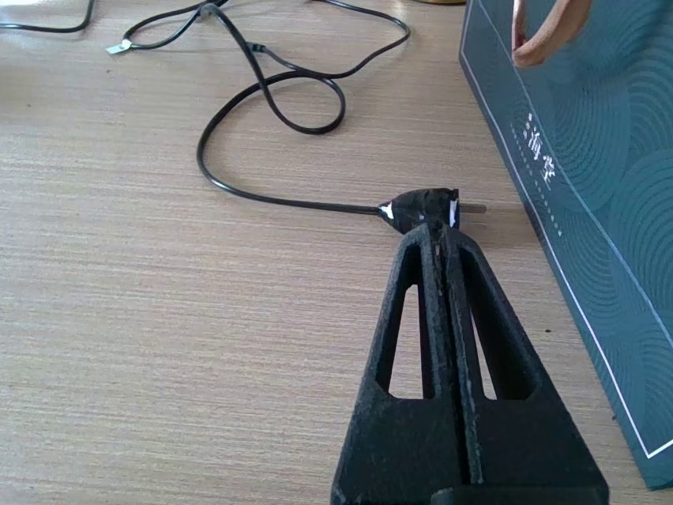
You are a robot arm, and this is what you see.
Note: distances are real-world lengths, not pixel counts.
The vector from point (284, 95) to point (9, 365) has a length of twenty-three centimetres.
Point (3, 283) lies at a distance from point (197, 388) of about thirteen centimetres.
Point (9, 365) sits twenty-five centimetres from the camera.
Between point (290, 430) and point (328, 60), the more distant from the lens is point (328, 60).
